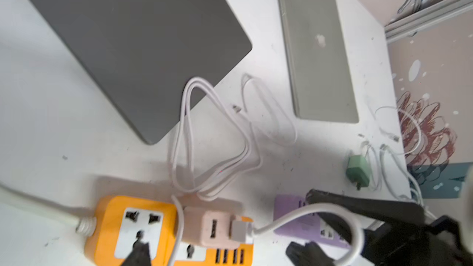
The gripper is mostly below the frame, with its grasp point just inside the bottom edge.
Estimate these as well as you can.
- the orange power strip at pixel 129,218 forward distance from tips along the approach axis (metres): 0.08
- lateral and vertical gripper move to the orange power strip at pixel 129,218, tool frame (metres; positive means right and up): (-0.07, -0.07)
